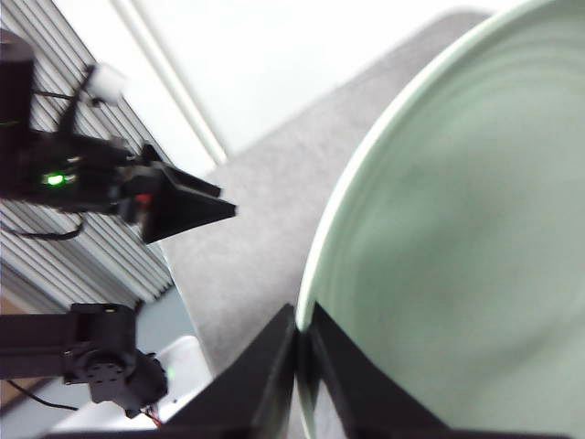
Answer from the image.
the point at [270, 34] depth beyond the point at [305, 188] - 62.3 cm
farther from viewpoint the point at [352, 187] vs the point at [436, 407] - The point at [436, 407]
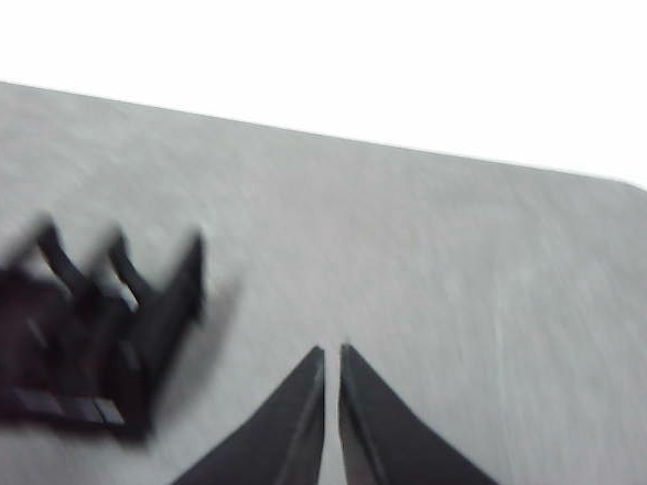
the point at [531, 259] depth beyond the point at [207, 351] - 15.3 cm
farther from viewpoint the point at [104, 55] vs the point at [159, 222] - The point at [104, 55]
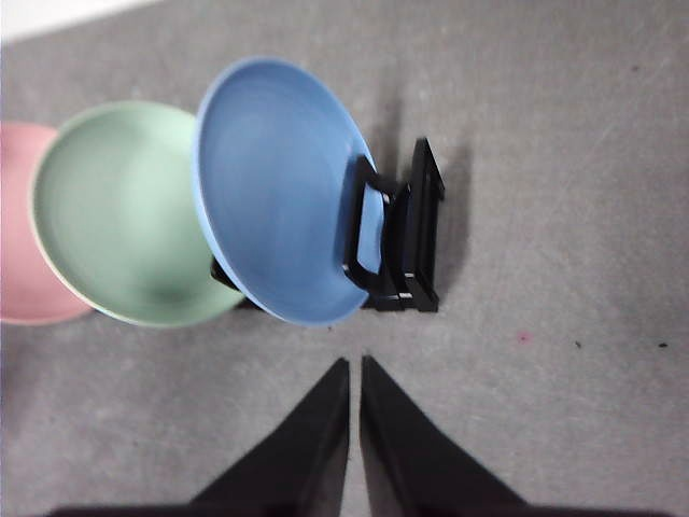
farther from viewpoint the point at [490, 266] vs the point at [439, 83] - The point at [439, 83]
